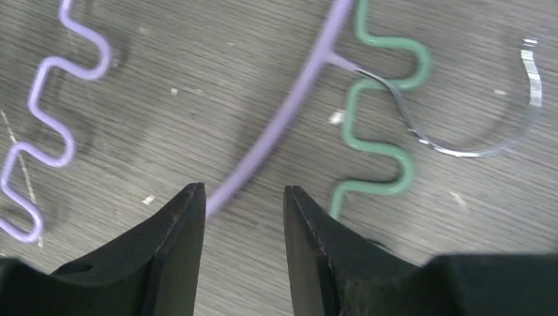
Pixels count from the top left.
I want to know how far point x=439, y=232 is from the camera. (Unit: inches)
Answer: The depth is 7.5 inches.
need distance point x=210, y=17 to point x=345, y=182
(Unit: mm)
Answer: Looks like 101 millimetres.
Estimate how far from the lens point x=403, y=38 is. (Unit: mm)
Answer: It's roughly 181 millimetres from the lens.
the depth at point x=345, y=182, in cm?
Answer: Estimated at 19.1 centimetres.
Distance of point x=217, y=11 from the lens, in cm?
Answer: The depth is 19.0 centimetres.
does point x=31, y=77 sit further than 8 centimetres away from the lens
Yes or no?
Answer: yes
